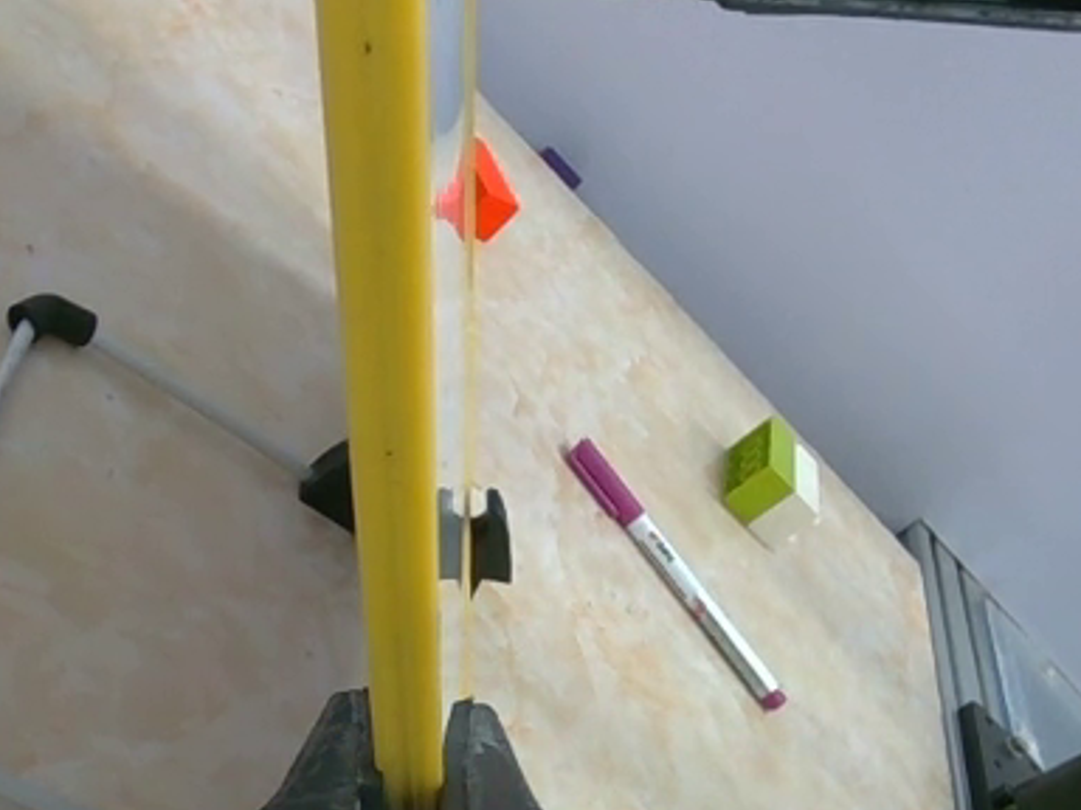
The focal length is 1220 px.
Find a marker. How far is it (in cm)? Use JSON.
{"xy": [586, 462], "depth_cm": 52.8}
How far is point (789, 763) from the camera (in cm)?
50.9
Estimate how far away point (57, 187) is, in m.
0.38
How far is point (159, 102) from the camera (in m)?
0.46
